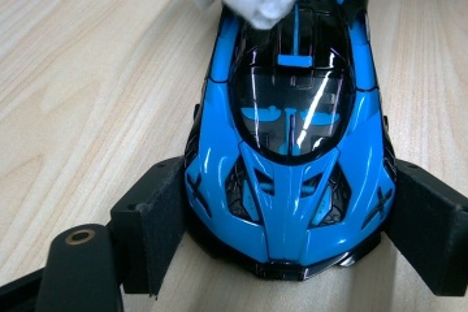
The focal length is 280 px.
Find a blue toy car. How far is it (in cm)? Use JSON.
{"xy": [290, 159], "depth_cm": 7.9}
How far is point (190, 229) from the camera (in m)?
0.092
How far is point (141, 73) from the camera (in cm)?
13.6
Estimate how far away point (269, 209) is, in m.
0.077
